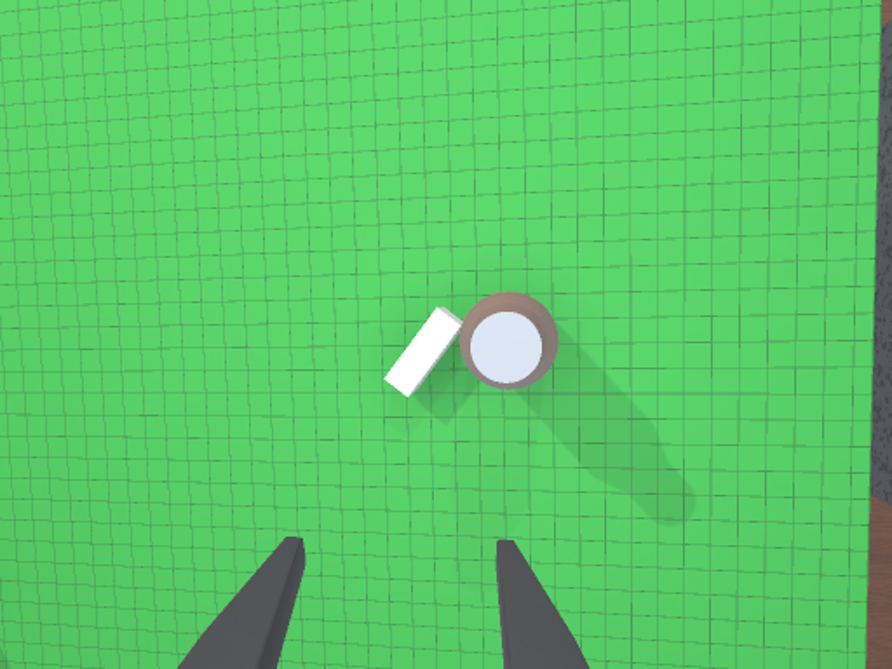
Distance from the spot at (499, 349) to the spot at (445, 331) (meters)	0.104 m
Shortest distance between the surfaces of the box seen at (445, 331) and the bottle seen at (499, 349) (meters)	0.006 m
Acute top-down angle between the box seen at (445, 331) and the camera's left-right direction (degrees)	53 deg
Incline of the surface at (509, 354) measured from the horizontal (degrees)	0 deg
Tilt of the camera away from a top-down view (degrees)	9 deg
